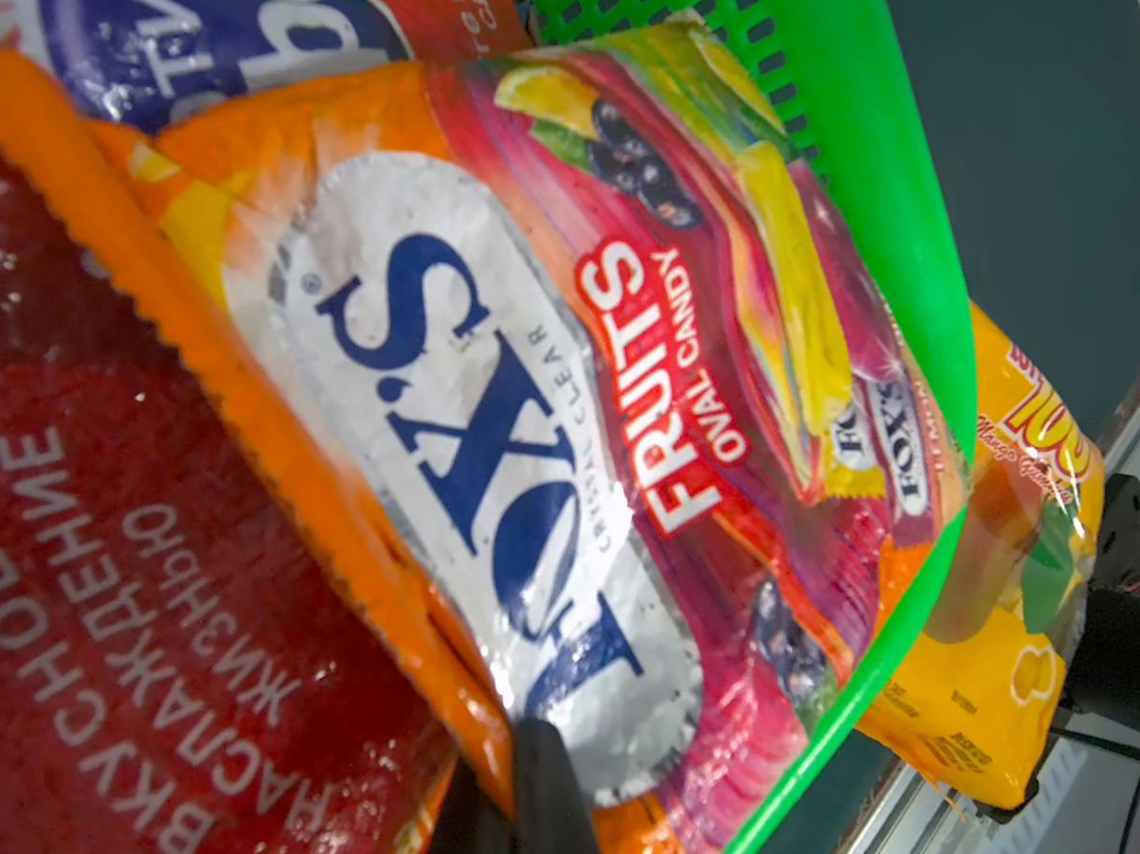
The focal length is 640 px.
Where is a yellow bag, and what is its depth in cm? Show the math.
Location: (965, 706)
Edges: (942, 782), (1049, 383)
Apparent size = √((1049 - 942)² + (782 - 383)²) = 413 px
True size ≈ 14.3 cm
Depth = focal length · true size / apparent size = 640 · 14.3 / 413 = 22.2 cm
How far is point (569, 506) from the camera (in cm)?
8.5
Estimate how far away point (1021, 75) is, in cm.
32.3
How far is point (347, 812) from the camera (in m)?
0.094
